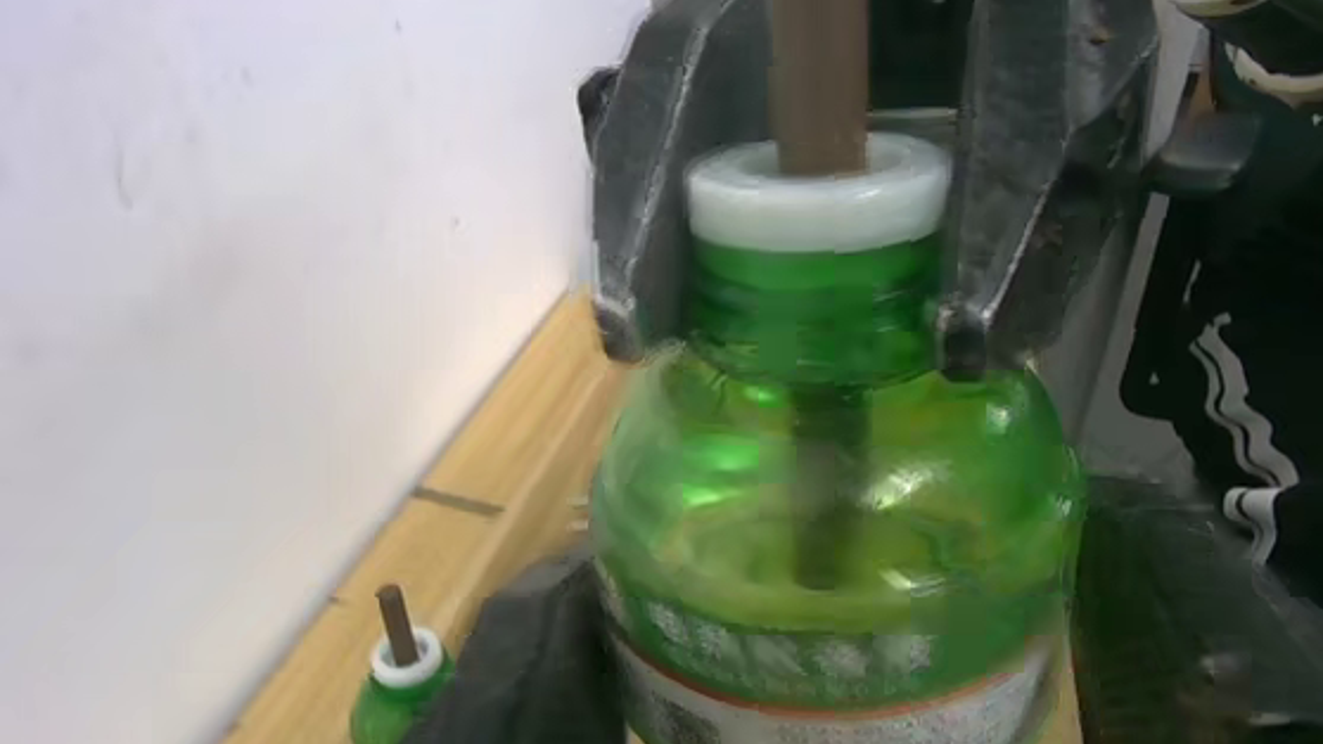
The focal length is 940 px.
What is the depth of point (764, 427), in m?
0.073
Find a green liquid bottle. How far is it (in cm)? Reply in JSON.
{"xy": [831, 603], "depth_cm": 7.3}
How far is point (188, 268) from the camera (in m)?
0.342
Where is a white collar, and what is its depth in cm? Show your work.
Location: (819, 197)
Endpoints: (689, 205), (947, 188)
Size in pixels = sqrt((947 - 689)^2 + (205 - 188)^2) = 259 px
Actual size ≈ 1.8 cm
Distance = focal length * actual size / size in pixels = 940 * 1.8 / 259 = 6.5 cm
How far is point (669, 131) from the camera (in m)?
0.074
